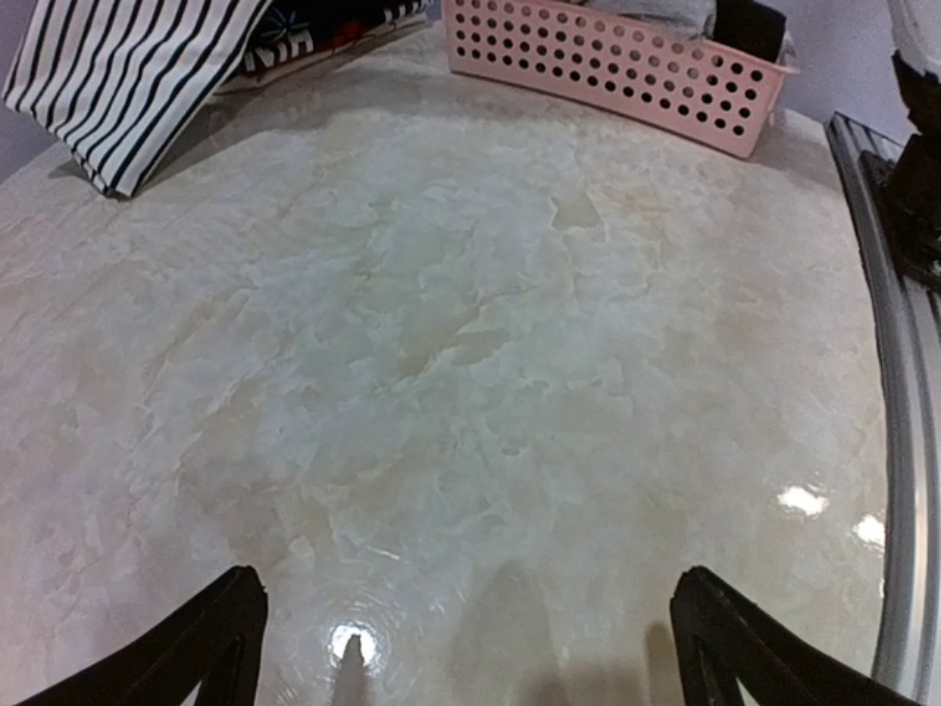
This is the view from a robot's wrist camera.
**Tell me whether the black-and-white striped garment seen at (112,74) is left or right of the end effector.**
Horizontally, the black-and-white striped garment seen at (112,74) is offset from the gripper to the left.

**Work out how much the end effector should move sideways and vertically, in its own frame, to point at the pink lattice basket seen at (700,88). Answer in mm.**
The alignment correction needed for the pink lattice basket seen at (700,88) in the end effector's frame is 167 mm to the right and 128 mm up.

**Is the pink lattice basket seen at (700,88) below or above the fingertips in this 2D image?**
The pink lattice basket seen at (700,88) appears above the fingertips in the 2D image.

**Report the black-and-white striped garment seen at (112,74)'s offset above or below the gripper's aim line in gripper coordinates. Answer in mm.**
For the arm to point straight at the black-and-white striped garment seen at (112,74), its up/down shift in the gripper's own frame is 157 mm up.

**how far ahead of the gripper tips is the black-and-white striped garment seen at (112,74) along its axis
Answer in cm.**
The fingertips would come level with the black-and-white striped garment seen at (112,74) after a forward move of 26 cm.

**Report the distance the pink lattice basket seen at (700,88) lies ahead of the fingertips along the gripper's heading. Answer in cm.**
The gripper's remaining advance to be level with the pink lattice basket seen at (700,88) is 29 cm.

